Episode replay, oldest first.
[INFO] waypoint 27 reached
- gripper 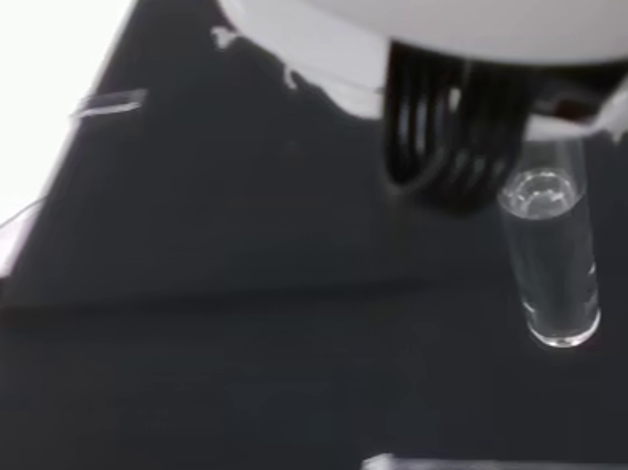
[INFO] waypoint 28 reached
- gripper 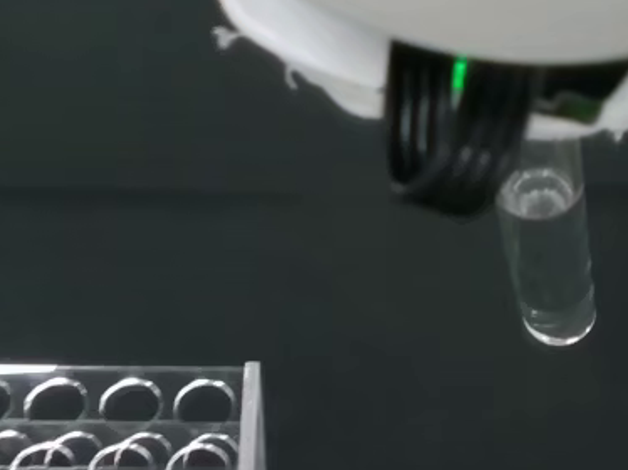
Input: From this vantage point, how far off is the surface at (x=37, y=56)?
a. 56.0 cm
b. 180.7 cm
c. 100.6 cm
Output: a
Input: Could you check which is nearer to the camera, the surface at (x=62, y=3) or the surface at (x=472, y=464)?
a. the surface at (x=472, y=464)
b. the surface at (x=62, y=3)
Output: a
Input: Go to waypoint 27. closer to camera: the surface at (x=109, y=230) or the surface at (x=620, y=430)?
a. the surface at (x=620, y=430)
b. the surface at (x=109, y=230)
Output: a
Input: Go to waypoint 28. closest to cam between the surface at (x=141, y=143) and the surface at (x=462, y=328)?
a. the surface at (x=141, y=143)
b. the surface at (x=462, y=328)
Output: b
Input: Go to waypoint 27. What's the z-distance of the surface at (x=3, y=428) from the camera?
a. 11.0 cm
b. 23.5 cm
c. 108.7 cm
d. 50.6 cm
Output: d
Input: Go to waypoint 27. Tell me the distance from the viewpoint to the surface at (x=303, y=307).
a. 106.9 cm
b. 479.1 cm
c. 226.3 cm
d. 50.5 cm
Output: d
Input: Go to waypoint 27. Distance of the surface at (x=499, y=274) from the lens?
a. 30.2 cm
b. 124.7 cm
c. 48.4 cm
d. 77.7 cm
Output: c
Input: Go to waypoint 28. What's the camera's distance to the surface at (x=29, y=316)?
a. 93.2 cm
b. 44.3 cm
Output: b
